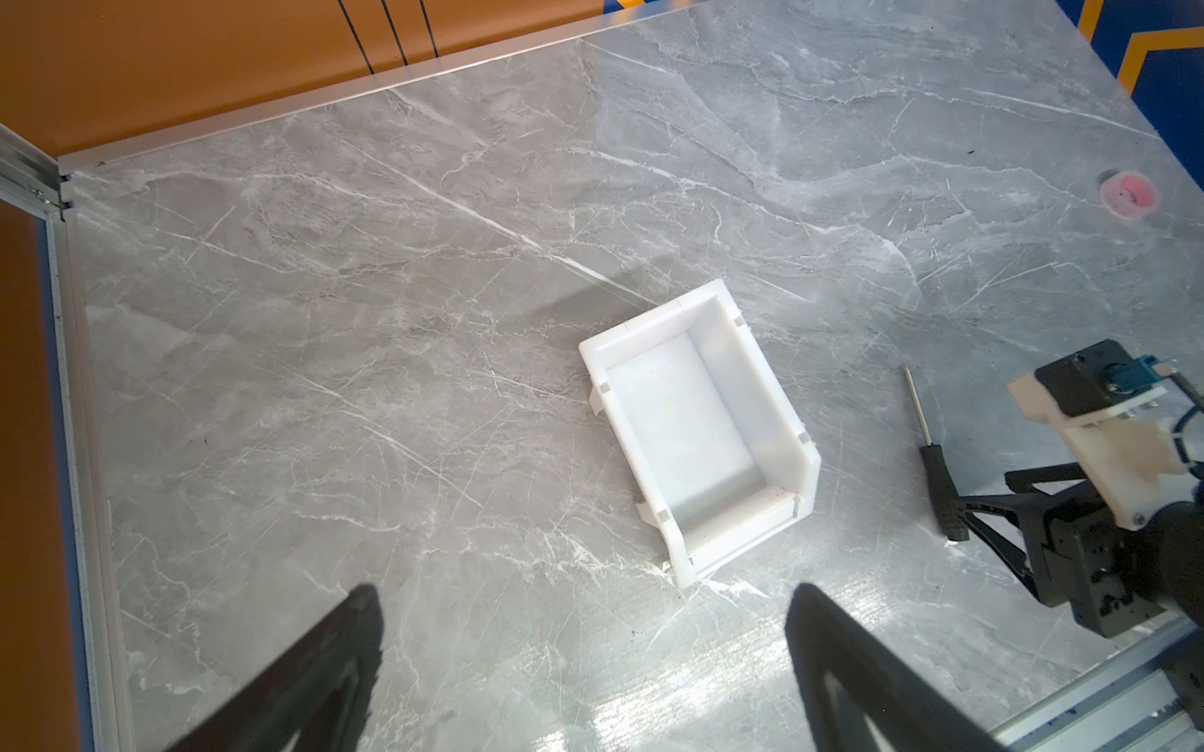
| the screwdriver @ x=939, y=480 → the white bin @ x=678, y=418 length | 226 millimeters |
